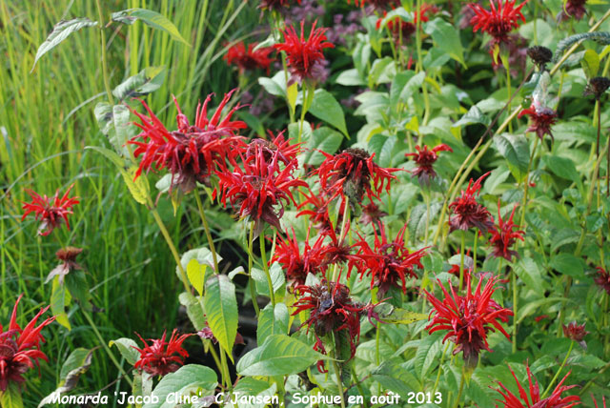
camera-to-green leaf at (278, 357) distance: 637 millimetres.
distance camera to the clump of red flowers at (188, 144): 623 millimetres.
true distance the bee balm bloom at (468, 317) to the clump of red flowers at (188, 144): 249 millimetres.
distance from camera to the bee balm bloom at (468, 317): 693 millimetres.
